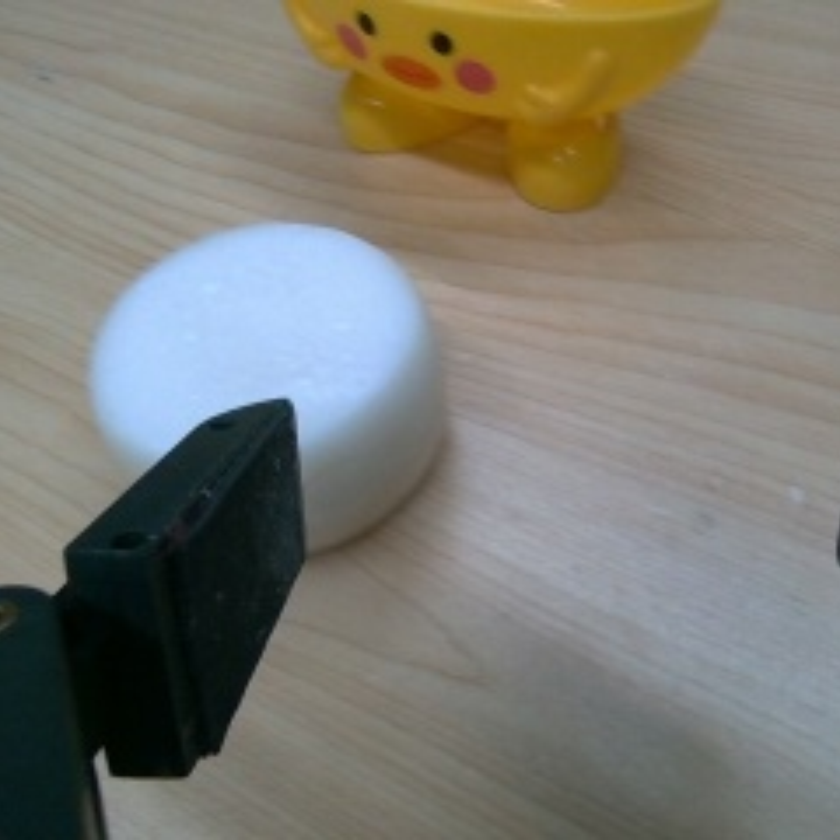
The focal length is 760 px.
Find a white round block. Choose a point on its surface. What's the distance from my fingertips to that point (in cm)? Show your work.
Where the fingertips would meet: at (570, 464), depth ≈ 11.2 cm
White round block: at (278, 313), depth ≈ 14.1 cm
Ahead = object depth - fingertip depth = 14.1 - 11.2 = 2.9 cm
Right of the fingertips ≈ -5.2 cm
Down from the fingertips ≈ -2.6 cm
Total distance = √(ahead² + right² + down²) = √(2.9² + (-5.2)² + (-2.6)²) = 6.5 cm
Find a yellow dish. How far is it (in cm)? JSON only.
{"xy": [544, 64], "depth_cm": 17.2}
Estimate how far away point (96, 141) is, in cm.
23.9
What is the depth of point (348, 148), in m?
0.23
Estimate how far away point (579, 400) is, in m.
0.17
